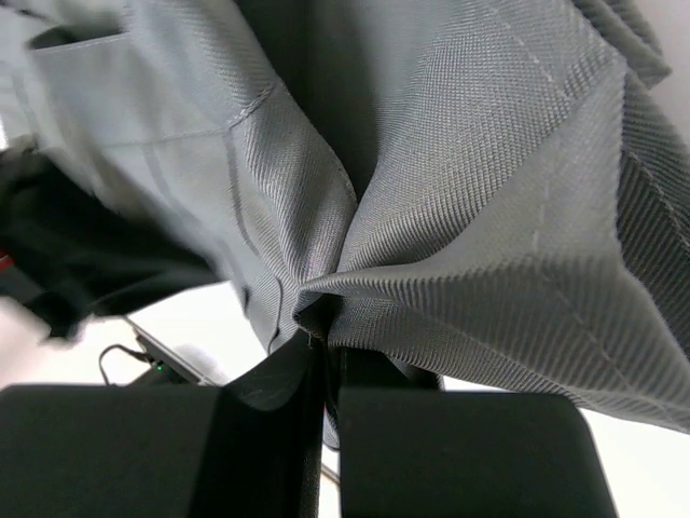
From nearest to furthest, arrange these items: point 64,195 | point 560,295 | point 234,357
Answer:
point 560,295 → point 64,195 → point 234,357

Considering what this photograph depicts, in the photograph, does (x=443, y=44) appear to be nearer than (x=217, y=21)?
Yes

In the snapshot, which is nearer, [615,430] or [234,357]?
[615,430]

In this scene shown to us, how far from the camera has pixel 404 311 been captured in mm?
93

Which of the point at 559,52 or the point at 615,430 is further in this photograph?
the point at 615,430

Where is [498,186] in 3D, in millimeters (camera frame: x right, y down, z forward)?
(32, -16, 95)

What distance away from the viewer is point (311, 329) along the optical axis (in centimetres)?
10.8

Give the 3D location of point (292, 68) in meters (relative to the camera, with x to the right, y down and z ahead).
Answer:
(-0.023, -0.071, 0.159)

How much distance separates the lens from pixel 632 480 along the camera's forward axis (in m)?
0.157

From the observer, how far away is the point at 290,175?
0.134m

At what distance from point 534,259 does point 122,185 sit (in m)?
0.235

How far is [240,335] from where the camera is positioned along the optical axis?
13.79 inches

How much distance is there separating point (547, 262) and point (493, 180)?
0.027m

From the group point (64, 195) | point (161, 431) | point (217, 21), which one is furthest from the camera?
point (64, 195)

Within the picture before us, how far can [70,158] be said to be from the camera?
232mm

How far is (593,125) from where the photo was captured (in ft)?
0.280

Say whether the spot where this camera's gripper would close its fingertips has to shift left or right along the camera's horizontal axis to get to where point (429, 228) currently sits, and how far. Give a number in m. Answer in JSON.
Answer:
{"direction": "right", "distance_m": 0.023}

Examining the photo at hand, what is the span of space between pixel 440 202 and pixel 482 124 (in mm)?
21

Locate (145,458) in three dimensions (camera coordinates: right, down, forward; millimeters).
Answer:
(-15, 15, 31)

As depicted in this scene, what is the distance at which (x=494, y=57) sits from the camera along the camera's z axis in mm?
99

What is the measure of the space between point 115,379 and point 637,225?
37.02 inches

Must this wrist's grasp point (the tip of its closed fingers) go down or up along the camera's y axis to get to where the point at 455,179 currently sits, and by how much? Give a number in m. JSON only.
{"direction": "up", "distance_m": 0.037}

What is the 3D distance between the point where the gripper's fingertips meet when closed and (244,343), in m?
0.235

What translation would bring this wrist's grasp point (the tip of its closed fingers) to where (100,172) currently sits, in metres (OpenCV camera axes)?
(-0.135, -0.066, 0.084)

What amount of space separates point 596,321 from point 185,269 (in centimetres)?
24.0

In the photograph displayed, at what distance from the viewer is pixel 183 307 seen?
0.420 m

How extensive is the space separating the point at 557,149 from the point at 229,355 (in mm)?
381
